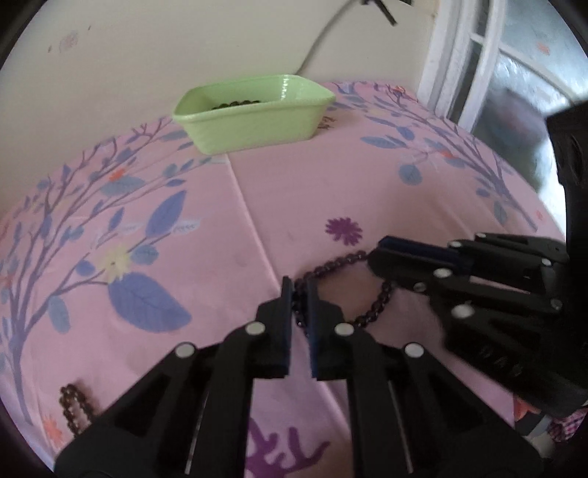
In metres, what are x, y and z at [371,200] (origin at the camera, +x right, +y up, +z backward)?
(0.062, 0.027, -0.180)

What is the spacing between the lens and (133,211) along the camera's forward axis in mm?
163

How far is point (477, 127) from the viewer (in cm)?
38.3

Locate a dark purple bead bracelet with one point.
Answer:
[379, 304]

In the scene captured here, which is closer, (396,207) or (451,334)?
(451,334)

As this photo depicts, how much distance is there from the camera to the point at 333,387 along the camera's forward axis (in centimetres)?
9.5

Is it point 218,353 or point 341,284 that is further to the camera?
point 341,284

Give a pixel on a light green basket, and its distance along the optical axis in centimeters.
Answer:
(254, 110), 18.4 centimeters

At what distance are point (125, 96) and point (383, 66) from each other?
1.676 ft

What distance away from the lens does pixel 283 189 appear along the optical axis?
0.184 m

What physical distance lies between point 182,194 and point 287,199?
9.2cm

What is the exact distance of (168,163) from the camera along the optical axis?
210mm

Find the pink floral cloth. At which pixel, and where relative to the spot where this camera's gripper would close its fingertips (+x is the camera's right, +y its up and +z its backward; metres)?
[257, 206], offset (-0.029, 0.055, -0.040)

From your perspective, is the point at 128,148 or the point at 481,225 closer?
the point at 481,225

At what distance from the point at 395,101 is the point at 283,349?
513mm

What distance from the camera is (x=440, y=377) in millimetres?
49

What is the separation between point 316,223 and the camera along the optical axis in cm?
16.2

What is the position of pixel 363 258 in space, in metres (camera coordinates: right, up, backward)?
(0.044, -0.016, -0.144)

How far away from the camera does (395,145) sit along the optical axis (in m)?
0.248

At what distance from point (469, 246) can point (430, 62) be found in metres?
0.593
